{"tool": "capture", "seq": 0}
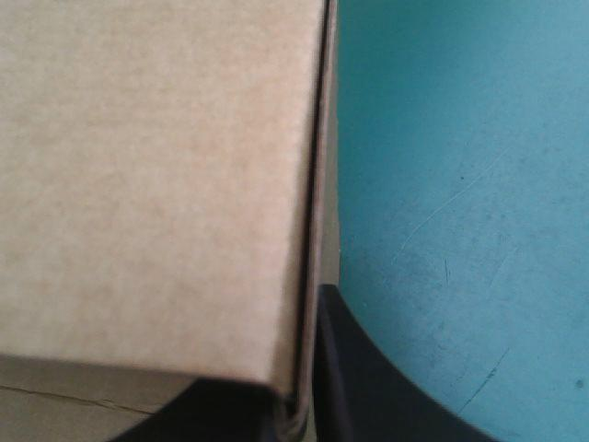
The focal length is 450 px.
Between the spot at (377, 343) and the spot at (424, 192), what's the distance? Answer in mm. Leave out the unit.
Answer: 90
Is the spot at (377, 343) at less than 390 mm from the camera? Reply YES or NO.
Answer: YES
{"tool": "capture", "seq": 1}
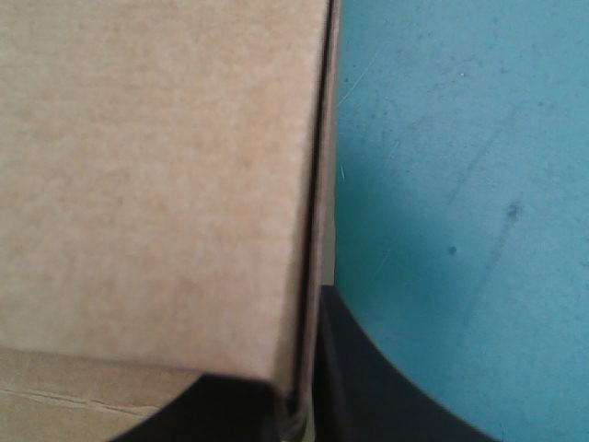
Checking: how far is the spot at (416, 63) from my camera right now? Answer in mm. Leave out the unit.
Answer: 266
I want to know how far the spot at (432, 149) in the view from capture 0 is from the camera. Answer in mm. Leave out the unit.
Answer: 276
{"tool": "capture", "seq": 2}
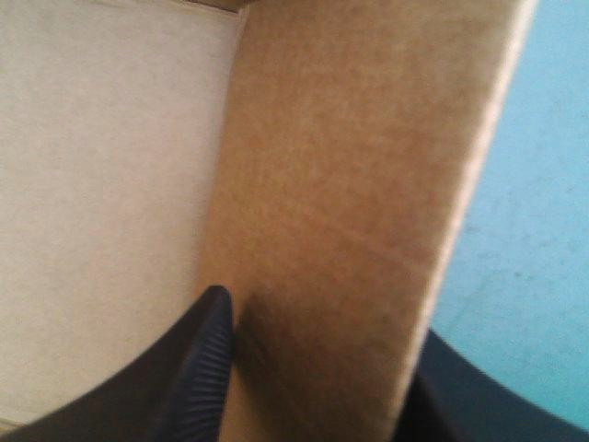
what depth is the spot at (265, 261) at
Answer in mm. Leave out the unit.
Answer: 117
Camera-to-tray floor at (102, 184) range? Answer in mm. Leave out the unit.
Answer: 176
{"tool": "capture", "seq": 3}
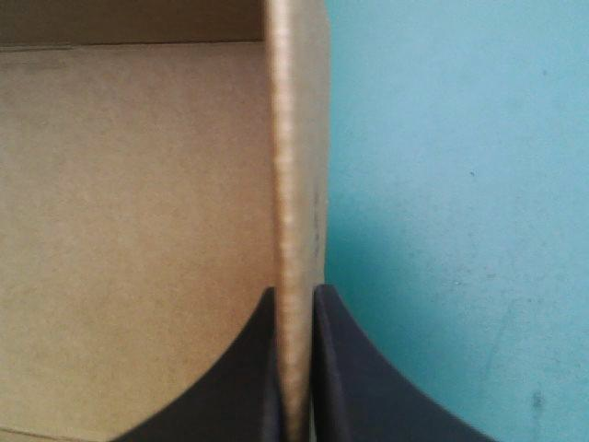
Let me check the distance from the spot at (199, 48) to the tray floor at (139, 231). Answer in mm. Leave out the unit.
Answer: 70
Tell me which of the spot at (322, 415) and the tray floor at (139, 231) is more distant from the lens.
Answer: tray floor at (139, 231)
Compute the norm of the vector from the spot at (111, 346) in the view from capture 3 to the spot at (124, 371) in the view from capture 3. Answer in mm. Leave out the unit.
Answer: 11
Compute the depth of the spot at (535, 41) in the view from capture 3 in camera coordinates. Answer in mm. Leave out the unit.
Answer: 334
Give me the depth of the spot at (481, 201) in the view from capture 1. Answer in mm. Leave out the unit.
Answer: 252
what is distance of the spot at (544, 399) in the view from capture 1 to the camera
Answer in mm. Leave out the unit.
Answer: 240
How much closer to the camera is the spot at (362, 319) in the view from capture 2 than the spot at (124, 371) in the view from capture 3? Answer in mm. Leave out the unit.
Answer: 98
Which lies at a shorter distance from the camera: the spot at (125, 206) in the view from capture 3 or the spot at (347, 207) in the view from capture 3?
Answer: spot at (125, 206) in the view from capture 3
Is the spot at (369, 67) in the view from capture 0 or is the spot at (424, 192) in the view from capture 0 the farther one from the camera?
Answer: spot at (369, 67) in the view from capture 0
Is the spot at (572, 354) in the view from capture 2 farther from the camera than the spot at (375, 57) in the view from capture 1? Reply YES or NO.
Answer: NO
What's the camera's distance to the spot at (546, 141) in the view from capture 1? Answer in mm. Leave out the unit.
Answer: 246
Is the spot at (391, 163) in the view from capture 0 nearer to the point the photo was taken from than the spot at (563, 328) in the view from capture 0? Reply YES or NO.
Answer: NO
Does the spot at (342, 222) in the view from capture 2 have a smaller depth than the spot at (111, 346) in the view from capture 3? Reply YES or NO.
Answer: YES
